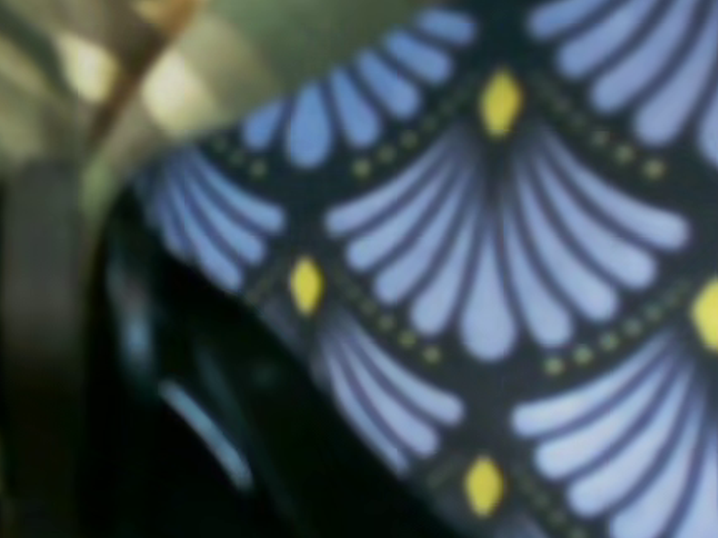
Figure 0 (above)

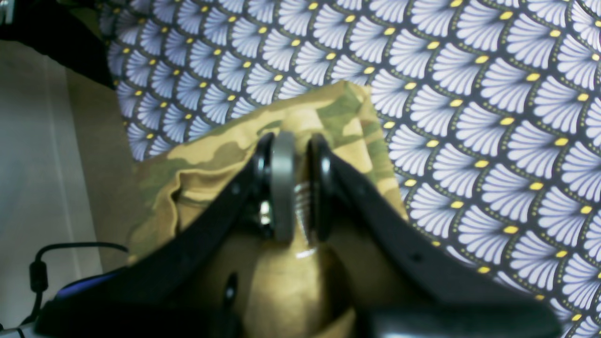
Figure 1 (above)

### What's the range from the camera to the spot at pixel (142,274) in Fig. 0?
3.6 inches.

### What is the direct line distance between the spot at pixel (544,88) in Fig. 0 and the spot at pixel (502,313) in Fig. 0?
Straight line: 0.9 inches.

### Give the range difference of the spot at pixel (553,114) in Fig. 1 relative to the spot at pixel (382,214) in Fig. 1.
I'd say 2.8 inches.

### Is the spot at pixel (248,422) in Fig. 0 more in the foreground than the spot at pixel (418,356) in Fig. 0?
yes

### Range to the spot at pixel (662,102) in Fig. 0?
It's about 3.9 inches away.

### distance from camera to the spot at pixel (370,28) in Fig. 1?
The depth is 6.6 inches.

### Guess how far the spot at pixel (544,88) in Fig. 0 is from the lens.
Roughly 4.0 inches.

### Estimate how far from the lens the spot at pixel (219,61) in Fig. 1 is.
I'd say 7.7 inches.

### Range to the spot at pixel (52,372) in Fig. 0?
The depth is 3.4 inches.

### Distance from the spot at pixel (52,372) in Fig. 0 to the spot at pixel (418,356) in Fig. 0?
1.6 inches

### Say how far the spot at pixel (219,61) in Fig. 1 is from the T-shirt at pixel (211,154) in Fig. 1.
Around 3.3 inches.

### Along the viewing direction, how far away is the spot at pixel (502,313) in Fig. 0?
Approximately 4.1 inches.

